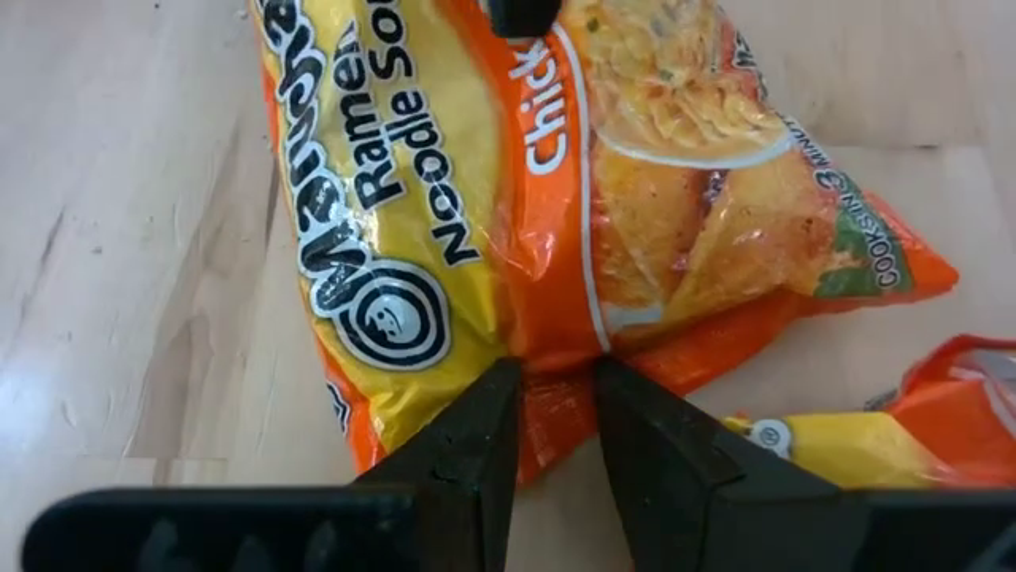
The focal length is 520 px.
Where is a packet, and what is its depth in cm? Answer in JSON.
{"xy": [565, 204], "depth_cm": 8.2}
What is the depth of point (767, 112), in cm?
9.0
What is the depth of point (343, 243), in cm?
8.7
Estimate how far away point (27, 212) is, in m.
0.119
